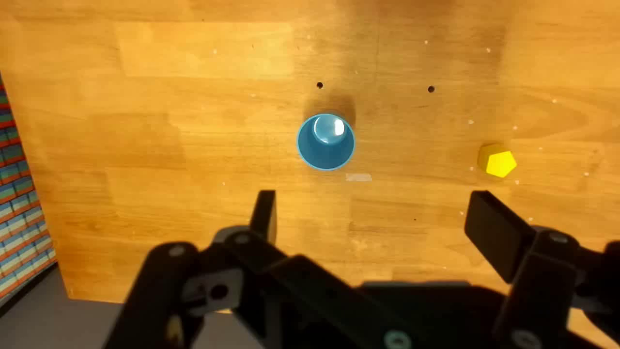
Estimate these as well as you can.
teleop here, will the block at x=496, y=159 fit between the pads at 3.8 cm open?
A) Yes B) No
B)
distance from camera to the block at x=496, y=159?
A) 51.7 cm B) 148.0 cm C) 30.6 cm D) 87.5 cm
A)
